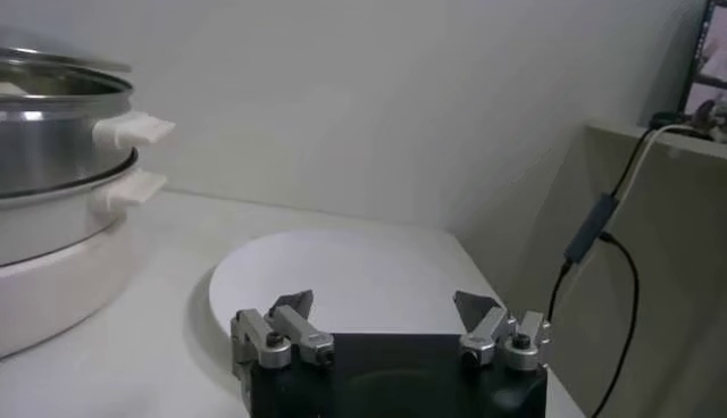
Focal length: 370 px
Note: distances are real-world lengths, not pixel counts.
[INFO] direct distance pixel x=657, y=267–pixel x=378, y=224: 26.1 in
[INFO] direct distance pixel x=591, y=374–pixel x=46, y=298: 44.5 in
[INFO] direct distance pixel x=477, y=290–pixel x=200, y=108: 22.2 in
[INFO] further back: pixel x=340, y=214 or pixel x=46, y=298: Pixel x=340, y=214
